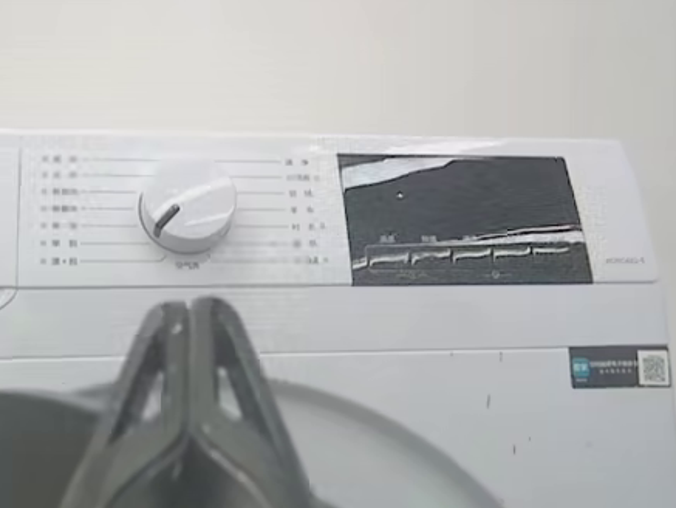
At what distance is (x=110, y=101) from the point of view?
976 mm

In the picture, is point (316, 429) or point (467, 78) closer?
point (316, 429)

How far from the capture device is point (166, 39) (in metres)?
1.013

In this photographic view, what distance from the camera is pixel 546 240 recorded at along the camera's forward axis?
512 mm

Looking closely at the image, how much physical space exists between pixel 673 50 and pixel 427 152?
0.952m

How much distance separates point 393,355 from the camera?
1.520ft

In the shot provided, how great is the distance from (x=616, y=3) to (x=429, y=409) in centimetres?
101.7

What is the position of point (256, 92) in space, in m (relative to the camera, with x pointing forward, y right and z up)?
(1.050, -0.114, 0.221)

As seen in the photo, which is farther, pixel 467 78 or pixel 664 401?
pixel 467 78

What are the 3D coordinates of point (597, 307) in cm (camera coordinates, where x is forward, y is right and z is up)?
(50.8, 15.9, -3.4)

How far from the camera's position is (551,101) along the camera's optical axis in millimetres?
1212

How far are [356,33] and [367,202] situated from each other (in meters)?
0.687

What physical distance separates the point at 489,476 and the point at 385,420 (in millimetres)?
70

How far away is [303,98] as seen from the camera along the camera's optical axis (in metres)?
1.074

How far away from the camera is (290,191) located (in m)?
0.472

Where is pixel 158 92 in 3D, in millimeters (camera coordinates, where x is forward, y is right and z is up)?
(1000, -240, 216)

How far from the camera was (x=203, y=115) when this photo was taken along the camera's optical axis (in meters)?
0.987

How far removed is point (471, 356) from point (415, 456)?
0.068 m

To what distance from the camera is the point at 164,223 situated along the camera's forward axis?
0.425 metres

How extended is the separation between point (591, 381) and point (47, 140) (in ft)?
1.191
